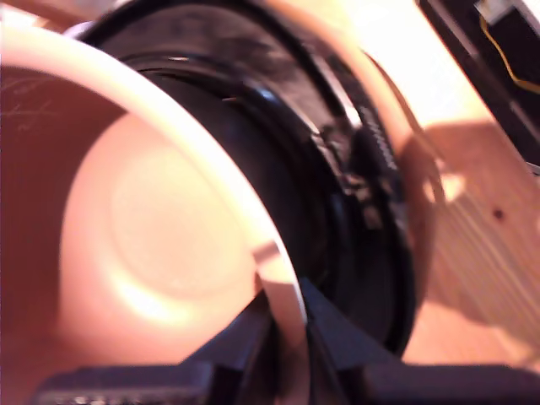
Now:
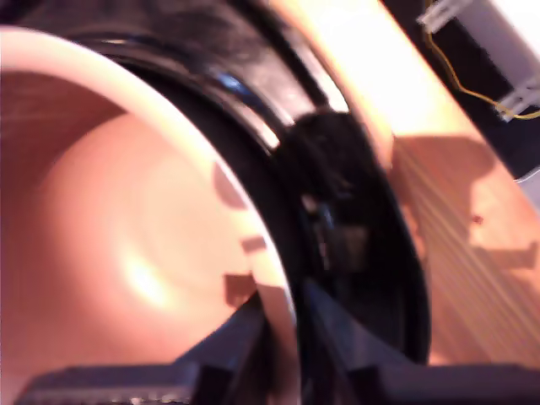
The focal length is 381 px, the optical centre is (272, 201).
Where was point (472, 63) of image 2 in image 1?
[530, 56]
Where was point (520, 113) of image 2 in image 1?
out of view
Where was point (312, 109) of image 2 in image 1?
[331, 119]
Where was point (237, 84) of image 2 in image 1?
[272, 97]
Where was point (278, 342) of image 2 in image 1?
moved
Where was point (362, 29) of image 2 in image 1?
[400, 32]
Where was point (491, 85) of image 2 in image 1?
out of view
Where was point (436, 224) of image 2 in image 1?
[459, 217]
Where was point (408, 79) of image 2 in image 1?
[441, 80]
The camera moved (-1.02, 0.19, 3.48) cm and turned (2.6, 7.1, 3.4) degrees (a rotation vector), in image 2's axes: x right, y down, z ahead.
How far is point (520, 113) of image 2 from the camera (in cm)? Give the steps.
Same point in image 1: out of view, so can't triangulate
Estimated depth ≈ 66.5 cm
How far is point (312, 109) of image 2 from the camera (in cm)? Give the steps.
Same point in image 1: (331, 119)
Lens distortion: small
With the camera's turn undone = (331, 119) rotated by (-2.6, -7.1, -3.4) degrees = (279, 136)
Shift in x = 279 - 312 = -33 px
Pixels from centre = 279 - 272 = 7 px
Depth = (focal length · move right - pixels from centre · move ahead) / shift = (381 · (-1.02) - 7 · 3.48) / (-33) = (-388.62 - 24.36) / (-33) = -412.98 / (-33) = 12.5 cm
